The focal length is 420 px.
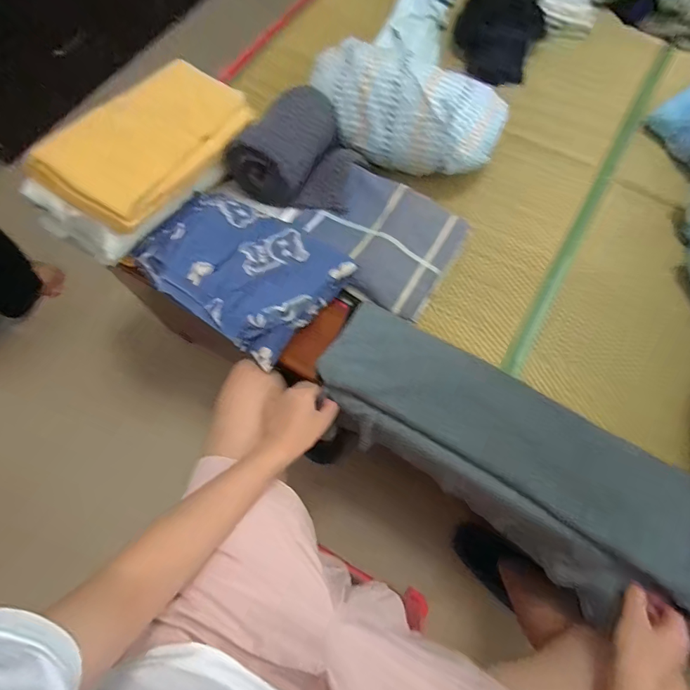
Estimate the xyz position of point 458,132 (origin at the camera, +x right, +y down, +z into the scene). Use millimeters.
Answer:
(172, -322, 640)

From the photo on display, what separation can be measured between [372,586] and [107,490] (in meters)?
1.01

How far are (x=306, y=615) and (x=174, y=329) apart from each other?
3.059 feet

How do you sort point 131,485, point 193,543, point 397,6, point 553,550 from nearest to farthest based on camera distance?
point 193,543
point 553,550
point 397,6
point 131,485

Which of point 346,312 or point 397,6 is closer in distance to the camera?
point 346,312

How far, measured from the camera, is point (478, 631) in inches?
34.92

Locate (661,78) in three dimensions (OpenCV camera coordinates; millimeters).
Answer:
(617, -520, 822)

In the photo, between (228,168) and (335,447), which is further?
(335,447)

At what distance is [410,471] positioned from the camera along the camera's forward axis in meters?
1.01

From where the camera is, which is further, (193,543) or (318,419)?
(318,419)

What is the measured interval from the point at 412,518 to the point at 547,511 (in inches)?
20.73

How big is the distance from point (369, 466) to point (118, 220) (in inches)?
29.79

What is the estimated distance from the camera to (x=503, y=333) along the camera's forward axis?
2.091ft

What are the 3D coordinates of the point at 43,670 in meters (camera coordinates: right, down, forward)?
(-0.180, 0.194, 0.252)

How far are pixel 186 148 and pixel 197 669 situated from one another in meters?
0.63

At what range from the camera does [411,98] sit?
0.65 m

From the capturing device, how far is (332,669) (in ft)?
1.38

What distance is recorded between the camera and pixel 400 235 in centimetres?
64.9

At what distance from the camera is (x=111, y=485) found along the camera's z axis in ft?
4.04

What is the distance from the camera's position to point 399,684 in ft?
1.42

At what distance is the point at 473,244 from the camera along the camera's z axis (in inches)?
27.55

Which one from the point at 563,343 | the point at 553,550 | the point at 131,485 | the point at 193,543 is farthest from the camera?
the point at 131,485

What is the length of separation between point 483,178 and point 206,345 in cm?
86.1
